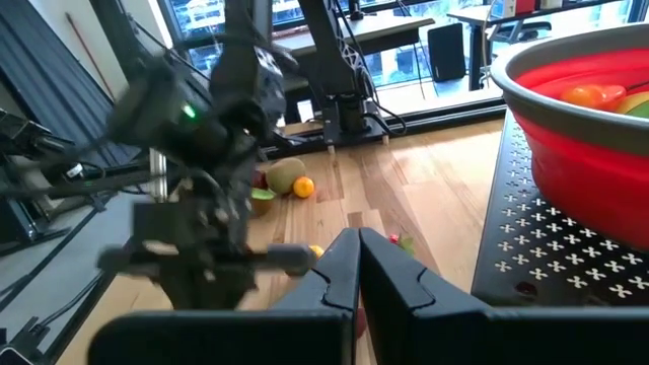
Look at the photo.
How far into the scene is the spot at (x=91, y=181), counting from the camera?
68.6cm.

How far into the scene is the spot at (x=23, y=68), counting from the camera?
206.2cm.

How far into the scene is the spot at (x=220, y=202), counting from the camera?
26.3cm.

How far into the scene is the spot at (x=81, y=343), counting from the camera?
34.6cm.

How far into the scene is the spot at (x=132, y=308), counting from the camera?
37.6cm.

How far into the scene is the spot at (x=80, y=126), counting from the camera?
246.0cm.

